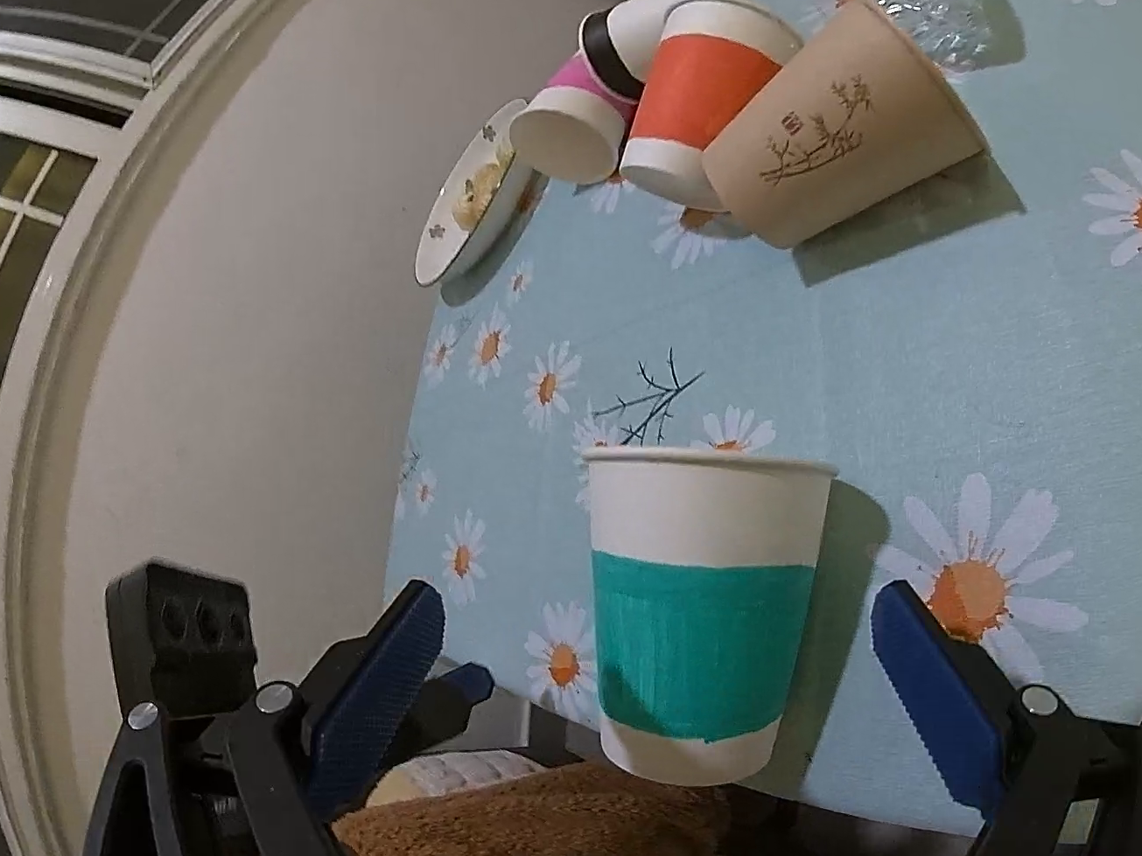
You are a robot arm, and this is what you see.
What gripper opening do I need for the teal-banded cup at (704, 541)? ~5.9 cm
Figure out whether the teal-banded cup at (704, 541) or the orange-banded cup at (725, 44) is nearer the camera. The teal-banded cup
